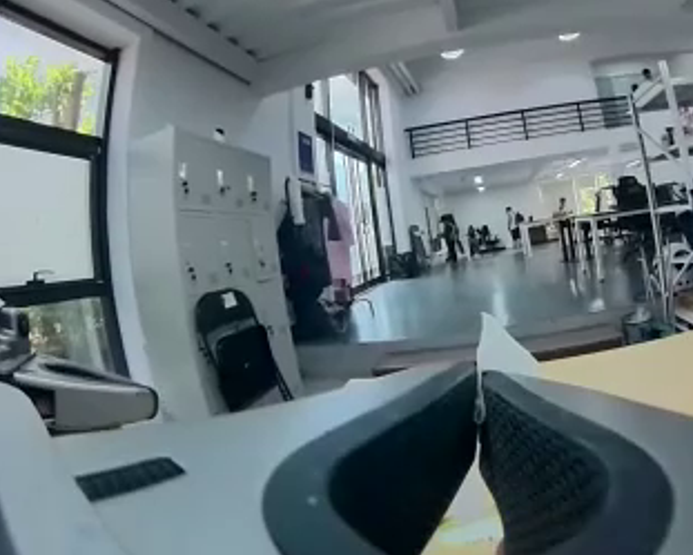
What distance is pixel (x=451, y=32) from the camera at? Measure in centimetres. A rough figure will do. 198
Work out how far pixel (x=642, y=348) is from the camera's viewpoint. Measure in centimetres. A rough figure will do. 58
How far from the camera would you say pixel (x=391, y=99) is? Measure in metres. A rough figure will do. 4.19
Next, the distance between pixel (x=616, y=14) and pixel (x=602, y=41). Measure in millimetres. 2167
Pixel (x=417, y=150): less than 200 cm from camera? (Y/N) N.
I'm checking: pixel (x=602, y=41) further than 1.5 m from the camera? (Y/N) Y.
